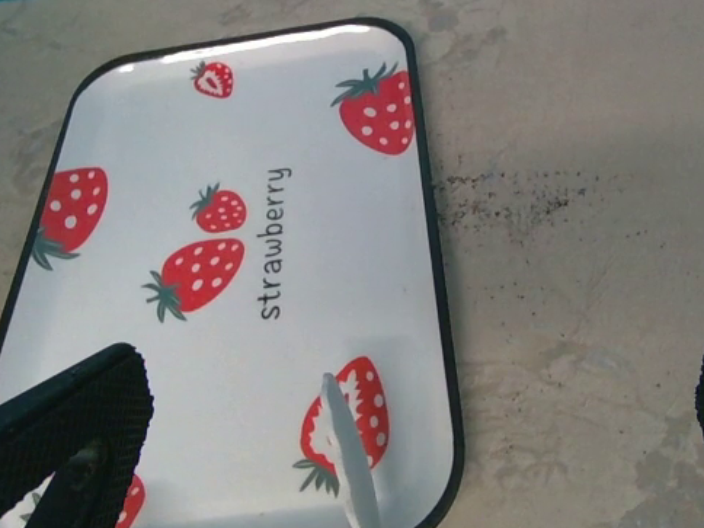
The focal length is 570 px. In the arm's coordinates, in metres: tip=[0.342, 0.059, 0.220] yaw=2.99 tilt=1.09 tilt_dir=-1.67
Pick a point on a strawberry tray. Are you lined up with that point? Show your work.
Strawberry tray: pixel (234, 226)
Spot straight below the gripper: (477, 499)
Error right in the image ~ -0.147 m
Error up in the image ~ 0.158 m
Image right, in the arm's axes = (cos(yaw), sin(yaw)) = (cos(2.99), sin(2.99)) = (-0.989, 0.151)
Image up, in the arm's axes = (-sin(yaw), cos(yaw)) = (-0.151, -0.989)
Move = error right * image right + error up * image up = -0.147 * (-0.989, 0.151) + 0.158 * (-0.151, -0.989) = (0.122, -0.178) m
Goal = tip + move = (0.342, 0.059) + (0.122, -0.178) = (0.464, -0.119) m
Distance to move = sqrt(0.122**2 + (-0.178)**2) = 0.216 m
Lined up (within 0.02 m)? 0.216 >= 0.02, so no
